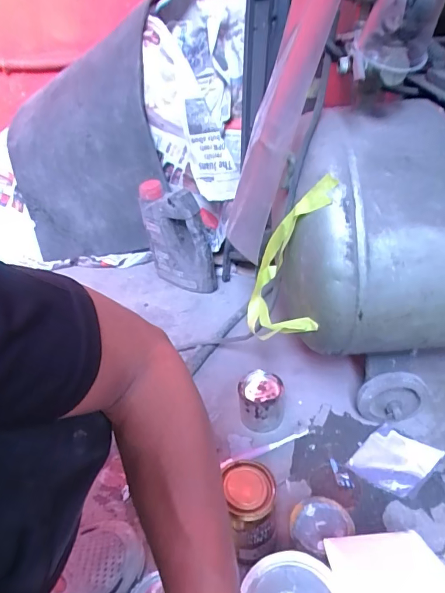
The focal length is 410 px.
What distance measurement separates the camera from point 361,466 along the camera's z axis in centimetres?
63.5

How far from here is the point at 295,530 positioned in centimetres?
50.4

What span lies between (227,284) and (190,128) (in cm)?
38.2

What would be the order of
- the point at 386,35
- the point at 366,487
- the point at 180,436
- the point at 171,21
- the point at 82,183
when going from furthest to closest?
the point at 171,21 > the point at 82,183 > the point at 366,487 > the point at 386,35 > the point at 180,436

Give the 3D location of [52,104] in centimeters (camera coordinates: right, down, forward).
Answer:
(-44.4, -50.0, 108.2)

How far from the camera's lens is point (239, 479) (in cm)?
49.3

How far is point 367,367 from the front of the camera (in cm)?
64.8

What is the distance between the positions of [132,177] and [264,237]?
62.0 centimetres

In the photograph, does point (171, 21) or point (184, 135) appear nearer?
point (184, 135)

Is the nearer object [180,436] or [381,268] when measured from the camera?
[180,436]

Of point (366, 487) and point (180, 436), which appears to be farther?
point (366, 487)

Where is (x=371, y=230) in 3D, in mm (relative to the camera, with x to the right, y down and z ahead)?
(160, -71, 445)

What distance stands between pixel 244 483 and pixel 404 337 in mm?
265

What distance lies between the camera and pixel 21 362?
21.4cm

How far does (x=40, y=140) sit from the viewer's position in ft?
3.61

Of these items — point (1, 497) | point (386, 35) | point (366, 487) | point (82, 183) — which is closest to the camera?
point (1, 497)

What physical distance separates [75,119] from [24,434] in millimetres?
979

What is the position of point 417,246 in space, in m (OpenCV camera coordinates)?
(0.210, -0.054, 0.446)

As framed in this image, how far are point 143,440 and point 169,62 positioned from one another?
0.92 m

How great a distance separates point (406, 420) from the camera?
0.69m

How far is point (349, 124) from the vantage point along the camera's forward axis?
0.48 meters

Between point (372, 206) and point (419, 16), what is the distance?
0.576 feet

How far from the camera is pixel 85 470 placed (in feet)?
0.93
